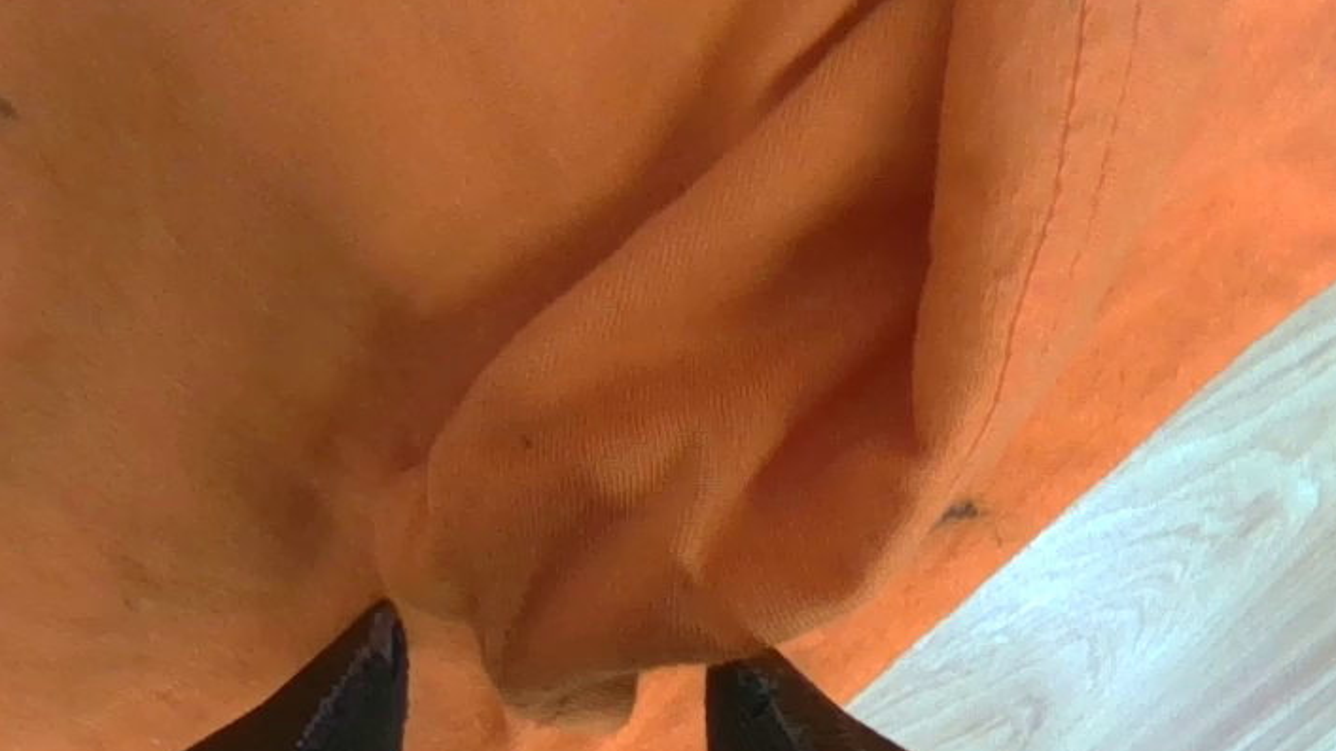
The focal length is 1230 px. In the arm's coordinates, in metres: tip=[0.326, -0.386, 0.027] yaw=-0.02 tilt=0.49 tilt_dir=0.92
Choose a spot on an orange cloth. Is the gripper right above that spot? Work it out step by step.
Orange cloth: at (175, 212)
Spot straight below the gripper: (552, 630)
Gap right in the picture ≈ -0.037 m
Gap up in the picture ≈ 0.055 m
Picture right, in the arm's axes = (cos(yaw), sin(yaw)) = (cos(-0.02), sin(-0.02)) = (1.000, -0.020)
Picture up, in the arm's axes = (-sin(yaw), cos(yaw)) = (0.020, 1.000)
Move = gap right * picture right + gap up * picture up = -0.037 * (1.000, -0.020) + 0.055 * (0.020, 1.000) = (-0.036, 0.056) m
Goal = tip + move = (0.326, -0.386) + (-0.036, 0.056) = (0.290, -0.330) m
Distance to move = sqrt((-0.036)^2 + 0.056^2) = 0.067 m
Lined up (within 0.02 m)? 0.067 >= 0.02, so no
